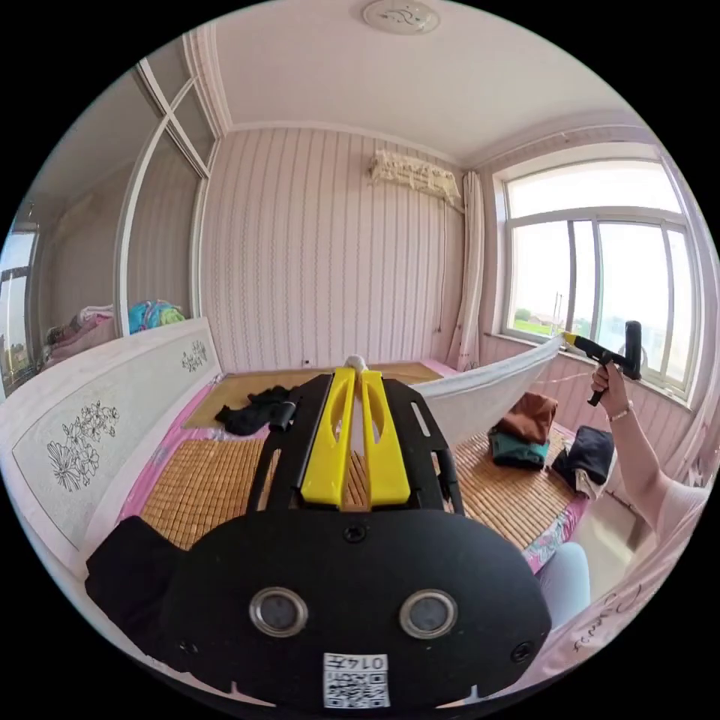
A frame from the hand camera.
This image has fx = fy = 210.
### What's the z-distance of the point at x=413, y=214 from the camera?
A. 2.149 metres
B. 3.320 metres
A.

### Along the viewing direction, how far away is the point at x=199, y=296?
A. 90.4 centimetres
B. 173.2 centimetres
B.

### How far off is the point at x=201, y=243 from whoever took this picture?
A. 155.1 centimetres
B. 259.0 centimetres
A.

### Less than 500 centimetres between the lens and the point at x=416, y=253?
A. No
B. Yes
B.

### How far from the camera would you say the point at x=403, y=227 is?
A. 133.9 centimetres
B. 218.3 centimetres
B.

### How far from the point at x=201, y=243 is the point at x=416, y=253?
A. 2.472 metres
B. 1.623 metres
A.

